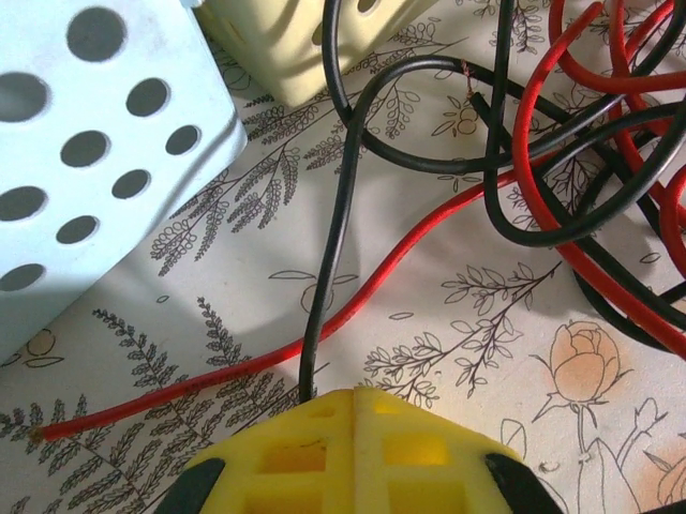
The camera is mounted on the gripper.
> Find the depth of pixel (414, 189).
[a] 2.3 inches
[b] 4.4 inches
[b] 4.4 inches
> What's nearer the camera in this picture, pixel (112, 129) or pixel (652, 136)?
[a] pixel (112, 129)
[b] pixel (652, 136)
[a] pixel (112, 129)
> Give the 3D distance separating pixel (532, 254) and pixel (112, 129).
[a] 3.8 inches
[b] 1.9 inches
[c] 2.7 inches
[a] 3.8 inches
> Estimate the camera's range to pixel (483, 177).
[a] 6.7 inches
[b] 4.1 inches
[b] 4.1 inches
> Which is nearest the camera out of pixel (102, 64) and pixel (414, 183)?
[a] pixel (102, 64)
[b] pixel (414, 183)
[a] pixel (102, 64)
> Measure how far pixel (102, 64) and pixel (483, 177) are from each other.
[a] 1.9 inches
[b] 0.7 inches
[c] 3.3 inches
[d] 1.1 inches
[c] 3.3 inches
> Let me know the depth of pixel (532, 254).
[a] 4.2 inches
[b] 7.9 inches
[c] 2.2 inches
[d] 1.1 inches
[a] 4.2 inches
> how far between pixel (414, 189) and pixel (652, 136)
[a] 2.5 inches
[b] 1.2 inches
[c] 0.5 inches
[a] 2.5 inches
